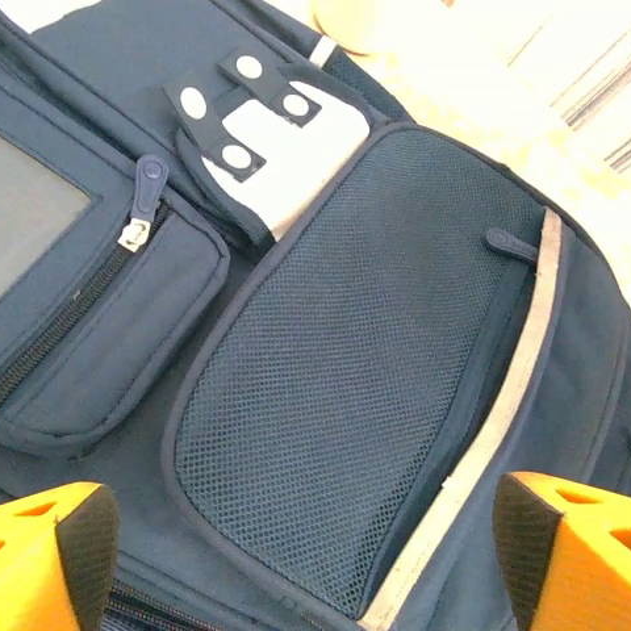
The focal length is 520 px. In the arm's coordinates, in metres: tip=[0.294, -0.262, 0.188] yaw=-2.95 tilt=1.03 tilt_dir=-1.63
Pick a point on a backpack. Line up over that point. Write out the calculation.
Backpack: pixel (191, 276)
Where the gripper would land: (214, 546)
Error right in the picture: about -0.014 m
Error up in the picture: about 0.106 m
Picture right, in the arm's axes = (cos(yaw), sin(yaw)) = (cos(-2.95), sin(-2.95)) = (-0.982, -0.190)
Picture up, in the arm's axes = (-sin(yaw), cos(yaw)) = (0.190, -0.982)
Move = error right * picture right + error up * picture up = -0.014 * (-0.982, -0.190) + 0.106 * (0.190, -0.982) = (0.034, -0.101) m
New position = tip + move = (0.294, -0.262) + (0.034, -0.101) = (0.328, -0.363) m
Length of the move = sqrt(0.034^2 + (-0.101)^2) = 0.107 m
Lined up before the move (within 0.02 m)? 0.107 >= 0.02, so no
